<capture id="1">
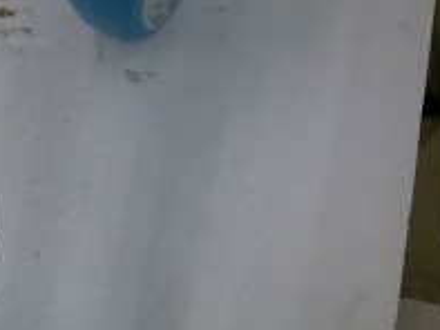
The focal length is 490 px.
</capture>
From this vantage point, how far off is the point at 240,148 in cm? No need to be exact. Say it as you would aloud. twenty-seven centimetres
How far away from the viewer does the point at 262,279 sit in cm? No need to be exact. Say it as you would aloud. twenty-seven centimetres
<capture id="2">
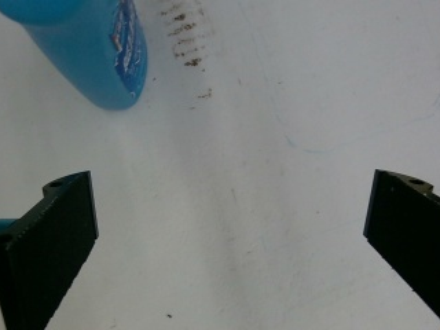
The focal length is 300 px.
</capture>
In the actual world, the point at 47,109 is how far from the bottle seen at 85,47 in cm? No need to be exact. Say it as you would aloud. fourteen centimetres
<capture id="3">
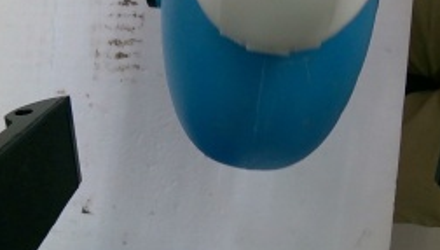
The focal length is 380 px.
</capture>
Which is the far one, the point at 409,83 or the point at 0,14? the point at 409,83
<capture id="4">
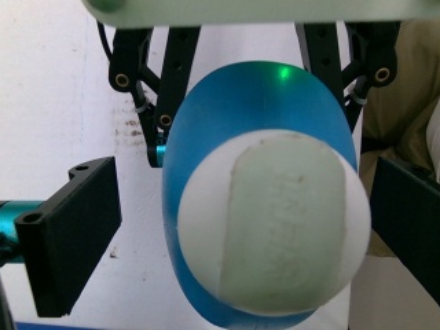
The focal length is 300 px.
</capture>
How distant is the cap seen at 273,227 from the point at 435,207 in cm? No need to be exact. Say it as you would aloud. five centimetres
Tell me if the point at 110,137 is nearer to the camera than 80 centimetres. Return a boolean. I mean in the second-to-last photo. true
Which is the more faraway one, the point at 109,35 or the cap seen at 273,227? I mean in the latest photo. the point at 109,35
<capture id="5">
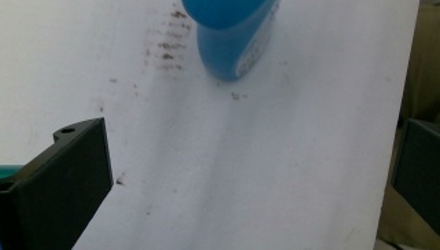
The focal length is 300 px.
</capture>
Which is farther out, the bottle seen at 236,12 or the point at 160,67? the point at 160,67
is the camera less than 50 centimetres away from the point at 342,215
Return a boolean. true
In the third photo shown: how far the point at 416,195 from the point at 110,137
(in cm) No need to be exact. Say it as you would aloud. thirty-four centimetres
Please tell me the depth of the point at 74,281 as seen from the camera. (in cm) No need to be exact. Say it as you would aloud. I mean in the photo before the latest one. eight centimetres
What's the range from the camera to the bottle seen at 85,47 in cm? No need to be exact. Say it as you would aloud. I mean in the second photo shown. fifteen centimetres
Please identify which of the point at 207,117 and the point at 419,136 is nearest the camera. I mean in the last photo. the point at 419,136
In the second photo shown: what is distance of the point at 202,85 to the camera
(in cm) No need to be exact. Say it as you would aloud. twenty-eight centimetres
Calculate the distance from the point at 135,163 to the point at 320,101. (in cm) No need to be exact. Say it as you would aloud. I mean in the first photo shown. eleven centimetres
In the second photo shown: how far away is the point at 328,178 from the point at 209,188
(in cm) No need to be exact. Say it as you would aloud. eleven centimetres
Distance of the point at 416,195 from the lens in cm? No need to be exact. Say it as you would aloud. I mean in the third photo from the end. forty-four centimetres
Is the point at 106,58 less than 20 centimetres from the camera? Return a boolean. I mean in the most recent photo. false
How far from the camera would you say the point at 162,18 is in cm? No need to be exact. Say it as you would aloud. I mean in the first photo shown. twenty-five centimetres
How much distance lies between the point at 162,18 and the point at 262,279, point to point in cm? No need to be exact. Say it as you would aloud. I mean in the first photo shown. fifteen centimetres
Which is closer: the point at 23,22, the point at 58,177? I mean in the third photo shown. the point at 58,177
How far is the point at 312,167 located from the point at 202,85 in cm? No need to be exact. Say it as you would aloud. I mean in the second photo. thirteen centimetres
